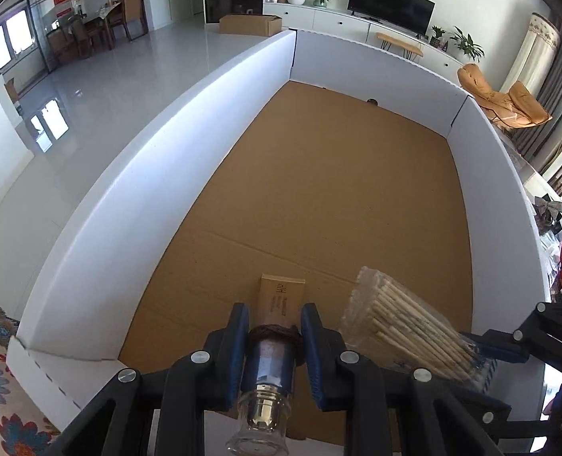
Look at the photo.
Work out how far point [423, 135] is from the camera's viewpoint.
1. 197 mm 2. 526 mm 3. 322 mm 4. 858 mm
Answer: 3. 322 mm
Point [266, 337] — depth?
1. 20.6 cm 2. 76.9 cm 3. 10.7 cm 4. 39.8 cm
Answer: 3. 10.7 cm
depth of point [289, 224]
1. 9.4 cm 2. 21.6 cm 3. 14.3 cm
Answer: 2. 21.6 cm
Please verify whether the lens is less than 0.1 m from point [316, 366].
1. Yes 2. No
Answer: 1. Yes
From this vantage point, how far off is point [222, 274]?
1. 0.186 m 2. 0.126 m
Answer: 1. 0.186 m
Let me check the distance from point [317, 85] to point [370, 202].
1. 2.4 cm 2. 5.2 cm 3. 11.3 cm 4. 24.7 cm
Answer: 4. 24.7 cm
